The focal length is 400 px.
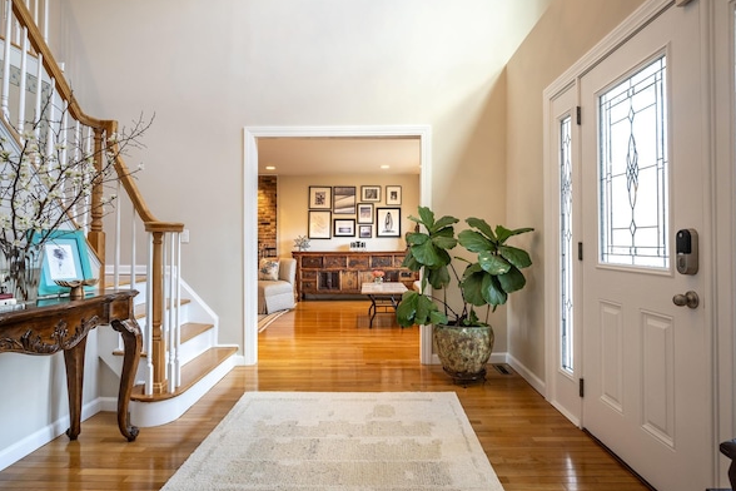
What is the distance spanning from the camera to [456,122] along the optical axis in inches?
138

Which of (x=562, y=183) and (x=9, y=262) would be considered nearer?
(x=9, y=262)

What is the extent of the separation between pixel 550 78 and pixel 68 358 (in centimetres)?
335

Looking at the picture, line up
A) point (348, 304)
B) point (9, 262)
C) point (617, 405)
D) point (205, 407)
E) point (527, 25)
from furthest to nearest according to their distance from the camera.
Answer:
1. point (348, 304)
2. point (527, 25)
3. point (205, 407)
4. point (617, 405)
5. point (9, 262)

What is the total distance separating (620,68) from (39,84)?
300 cm

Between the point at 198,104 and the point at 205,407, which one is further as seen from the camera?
the point at 198,104

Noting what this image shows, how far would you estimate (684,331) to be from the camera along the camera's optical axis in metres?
1.54

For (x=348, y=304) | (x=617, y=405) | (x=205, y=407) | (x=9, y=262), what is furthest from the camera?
(x=348, y=304)

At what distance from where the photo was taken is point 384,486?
67.2 inches

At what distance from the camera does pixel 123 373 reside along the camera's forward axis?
2075mm

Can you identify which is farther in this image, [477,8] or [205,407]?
[477,8]

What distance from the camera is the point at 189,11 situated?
3.52 metres

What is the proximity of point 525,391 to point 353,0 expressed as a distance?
11.5ft

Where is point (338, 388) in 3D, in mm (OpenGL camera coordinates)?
(-215, -1037, -2893)

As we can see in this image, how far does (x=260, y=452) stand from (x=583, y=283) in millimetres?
1952

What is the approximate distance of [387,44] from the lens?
351cm

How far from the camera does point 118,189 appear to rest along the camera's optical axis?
2370mm

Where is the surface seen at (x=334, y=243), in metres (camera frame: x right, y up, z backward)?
(-0.69, 0.04, -8.23)

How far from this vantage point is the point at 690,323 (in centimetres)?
151

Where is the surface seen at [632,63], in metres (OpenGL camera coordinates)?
(1.21, 0.83, -1.83)

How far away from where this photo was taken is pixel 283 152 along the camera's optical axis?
6.26 meters

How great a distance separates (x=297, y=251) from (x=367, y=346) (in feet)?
13.8

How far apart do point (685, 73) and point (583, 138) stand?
76 cm
